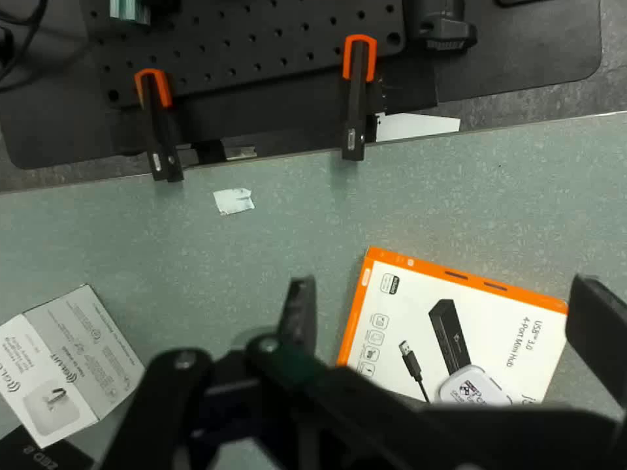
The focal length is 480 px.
[request] Given the spot at pixel [610, 40] and the spot at pixel [511, 181], return the one farther from the camera.
[reply] spot at pixel [610, 40]
[request] Given the spot at pixel [518, 367] and the spot at pixel [157, 369], return the one farther from the camera.
[reply] spot at pixel [518, 367]
[request] Given the spot at pixel [403, 63] and the spot at pixel [539, 97], return the one farther from the camera.
[reply] spot at pixel [539, 97]
